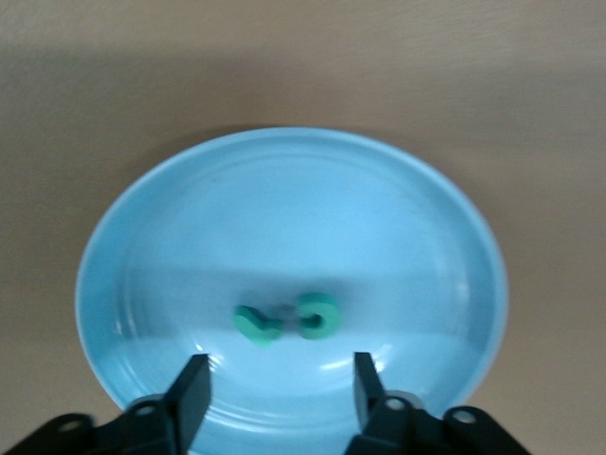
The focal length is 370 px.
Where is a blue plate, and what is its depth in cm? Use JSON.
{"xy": [284, 190], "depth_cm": 16.5}
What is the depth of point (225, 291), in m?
0.187
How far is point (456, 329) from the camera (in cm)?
19.7
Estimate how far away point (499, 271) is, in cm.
17.3
